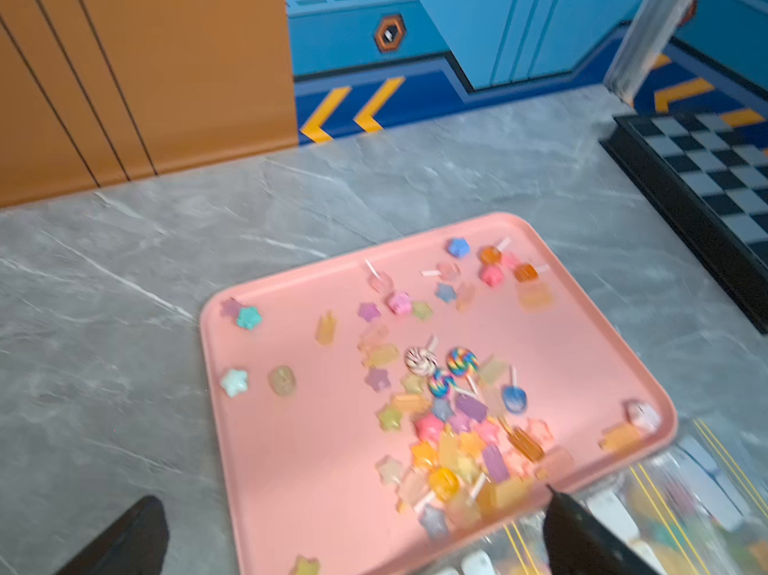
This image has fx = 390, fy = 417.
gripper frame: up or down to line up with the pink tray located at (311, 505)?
down
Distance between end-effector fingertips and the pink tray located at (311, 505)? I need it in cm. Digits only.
23.3
